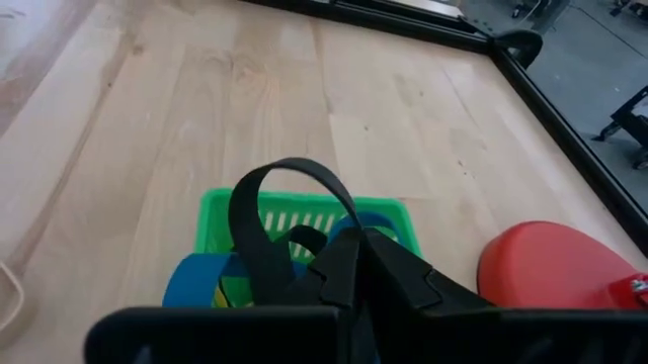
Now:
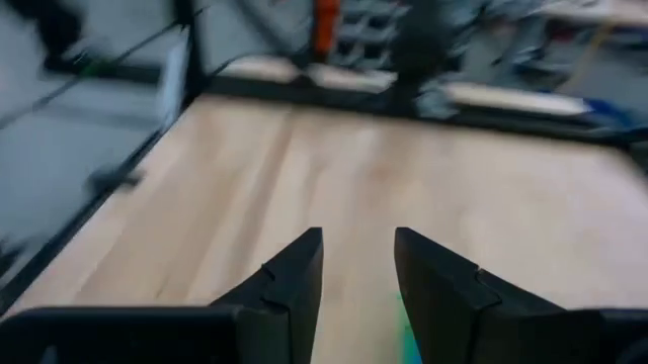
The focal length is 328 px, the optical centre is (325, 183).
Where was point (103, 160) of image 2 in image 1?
out of view
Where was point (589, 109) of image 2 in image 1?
[468, 17]
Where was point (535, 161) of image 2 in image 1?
[414, 62]
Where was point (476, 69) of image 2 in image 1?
out of view
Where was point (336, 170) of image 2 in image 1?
[163, 56]
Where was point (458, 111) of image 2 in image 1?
[335, 2]
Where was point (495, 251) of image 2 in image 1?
[362, 154]
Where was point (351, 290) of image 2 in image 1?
[160, 211]
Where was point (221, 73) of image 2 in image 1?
out of view
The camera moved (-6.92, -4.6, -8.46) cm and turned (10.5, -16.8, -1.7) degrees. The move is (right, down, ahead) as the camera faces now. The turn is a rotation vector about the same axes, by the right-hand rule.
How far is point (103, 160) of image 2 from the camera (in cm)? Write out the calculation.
Match in image 1: out of view, so can't triangulate
Estimated depth ≈ 42.5 cm
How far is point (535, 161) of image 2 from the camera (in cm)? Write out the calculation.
Match in image 1: (414, 62)
Lens distortion: small
With the camera's turn undone = (414, 62) rotated by (-10.5, 16.8, 1.7) degrees = (525, 120)
Shift in y = 120 − 161 = -41 px
Pixels from centre = 120 − 183 = -63 px
Depth = (focal length × move down − pixels from centre × move ahead) / shift = (328 × (-4.6) − (-63) × (-8.46)) / (-41) = (-1508.8 − 532.98) / (-41) = -2041.78 / (-41) = 49.8 cm
